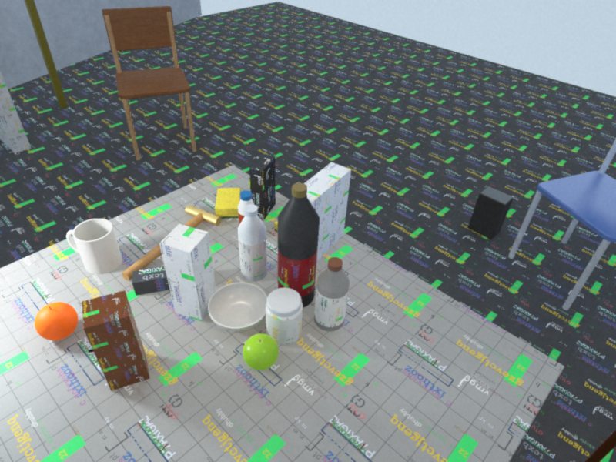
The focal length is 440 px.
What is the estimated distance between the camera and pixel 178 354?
925 millimetres

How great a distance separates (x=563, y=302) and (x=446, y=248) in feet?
1.991

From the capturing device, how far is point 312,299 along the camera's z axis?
1.048 meters

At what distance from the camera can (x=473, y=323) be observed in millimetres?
1022

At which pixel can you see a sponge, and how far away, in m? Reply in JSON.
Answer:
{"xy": [227, 202], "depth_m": 1.283}

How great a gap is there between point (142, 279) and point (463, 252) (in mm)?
1849

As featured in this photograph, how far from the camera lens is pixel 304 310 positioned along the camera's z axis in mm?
1031

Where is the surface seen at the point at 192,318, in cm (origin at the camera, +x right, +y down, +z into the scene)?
(-26.0, 19.7, 99.9)

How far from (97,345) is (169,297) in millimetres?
282

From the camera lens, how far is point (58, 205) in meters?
2.581

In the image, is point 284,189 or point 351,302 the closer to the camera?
point 351,302

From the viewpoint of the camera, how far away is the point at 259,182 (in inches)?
47.39

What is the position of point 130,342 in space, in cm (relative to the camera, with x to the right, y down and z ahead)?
(-32.0, 20.0, 79.7)

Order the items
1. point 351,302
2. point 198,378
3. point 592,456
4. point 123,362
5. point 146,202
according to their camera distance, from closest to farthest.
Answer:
point 123,362 → point 198,378 → point 351,302 → point 592,456 → point 146,202

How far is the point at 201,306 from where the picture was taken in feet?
3.183

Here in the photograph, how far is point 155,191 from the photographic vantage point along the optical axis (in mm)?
2734

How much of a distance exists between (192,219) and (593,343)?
1827 mm

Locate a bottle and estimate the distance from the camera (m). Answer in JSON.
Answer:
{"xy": [252, 246], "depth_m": 1.022}

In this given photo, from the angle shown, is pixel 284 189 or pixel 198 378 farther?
pixel 284 189

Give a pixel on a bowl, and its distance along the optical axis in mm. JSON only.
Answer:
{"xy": [237, 306], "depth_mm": 1026}
